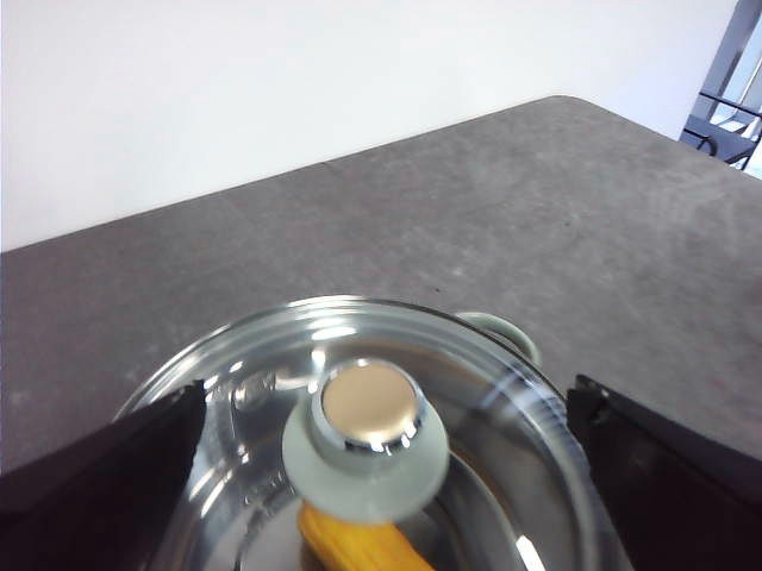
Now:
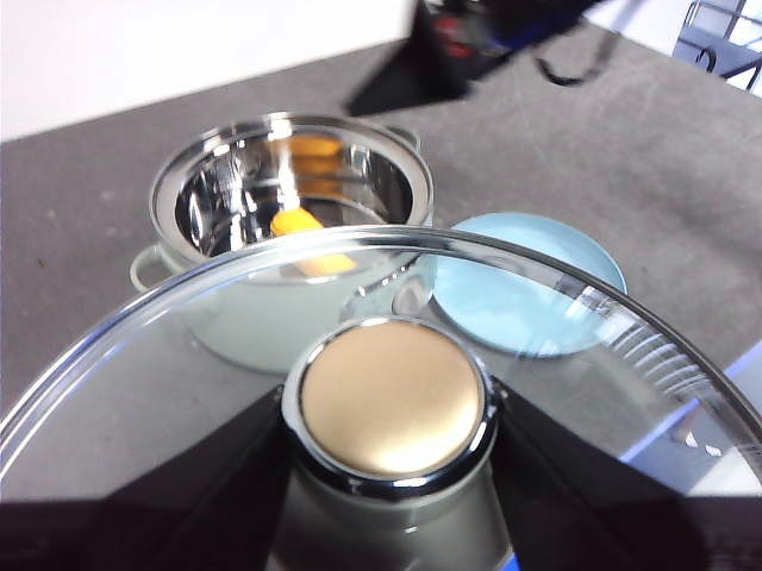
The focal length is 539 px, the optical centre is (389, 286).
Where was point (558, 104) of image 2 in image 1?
[629, 231]
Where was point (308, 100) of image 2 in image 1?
[313, 224]
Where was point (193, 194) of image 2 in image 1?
hidden
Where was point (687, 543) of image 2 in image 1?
on the gripper
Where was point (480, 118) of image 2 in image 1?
[538, 251]
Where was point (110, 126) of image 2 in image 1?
[36, 266]
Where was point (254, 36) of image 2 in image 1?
[241, 140]
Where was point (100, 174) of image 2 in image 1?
[13, 352]
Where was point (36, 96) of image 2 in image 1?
out of view
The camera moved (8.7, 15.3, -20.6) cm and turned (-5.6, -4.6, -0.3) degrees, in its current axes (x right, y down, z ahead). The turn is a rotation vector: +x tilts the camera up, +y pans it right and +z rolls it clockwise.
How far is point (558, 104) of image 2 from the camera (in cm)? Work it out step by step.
Same point in image 1: (629, 231)
Lens distortion: small
Corrected for the turn = (629, 231) rotated by (5.6, 4.6, 0.3) degrees = (688, 175)
Parallax in x = 688 − 558 = 130 px
Pixels from centre = 688 − 389 = 299 px
Depth = (focal length × move right − pixels from centre × move ahead) / parallax = (539 × 8.7 − 299 × (-20.6)) / 130 = (4689.3 − (-6159.4)) / 130 = 10848.7 / 130 = 83.5 cm
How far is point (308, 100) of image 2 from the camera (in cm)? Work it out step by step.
Same point in image 1: (313, 224)
Lens distortion: small
Corrected for the turn = (313, 224) rotated by (5.6, 4.6, 0.3) degrees = (356, 170)
Parallax in y = 170 − 100 = 70 px
Pixels from centre = 170 − 286 = -116 px
Depth = (focal length × move down − pixels from centre × move ahead) / parallax = (539 × 15.3 − (-116) × (-20.6)) / 70 = (8246.7 − 2389.6) / 70 = 5857.1 / 70 = 83.7 cm
